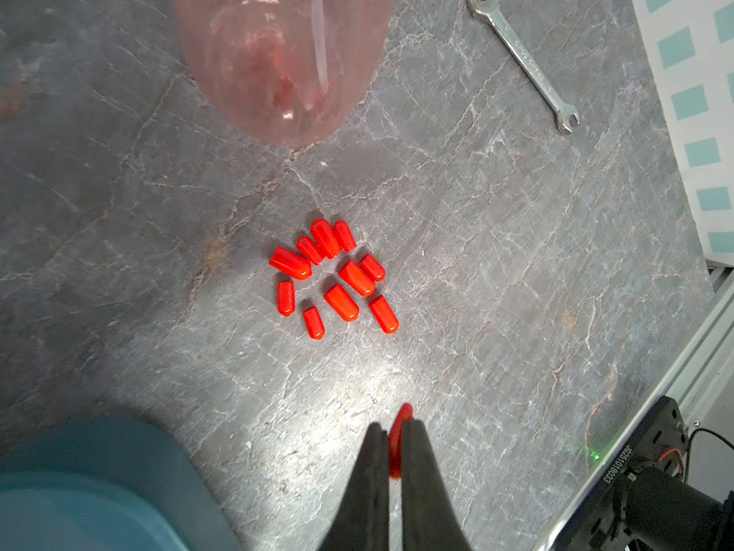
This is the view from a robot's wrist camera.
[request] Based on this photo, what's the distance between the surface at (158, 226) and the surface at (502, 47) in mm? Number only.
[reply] 260
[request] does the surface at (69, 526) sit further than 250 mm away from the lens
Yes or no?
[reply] No
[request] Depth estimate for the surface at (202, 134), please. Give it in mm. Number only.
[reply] 166
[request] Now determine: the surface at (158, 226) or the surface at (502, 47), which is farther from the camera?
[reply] surface at (502, 47)
